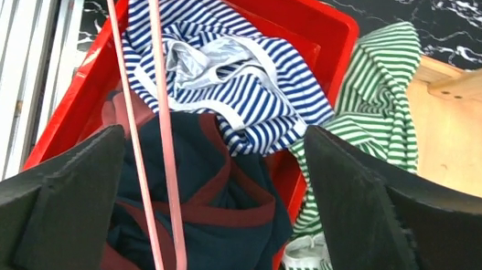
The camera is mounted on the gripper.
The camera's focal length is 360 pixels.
To look directly at the red tray at <322, 33>, should a person facing the camera head-on turn right or left? Left
Pushing it toward the image centre, which direction does the red tray at <322, 33> go: right or left? Left
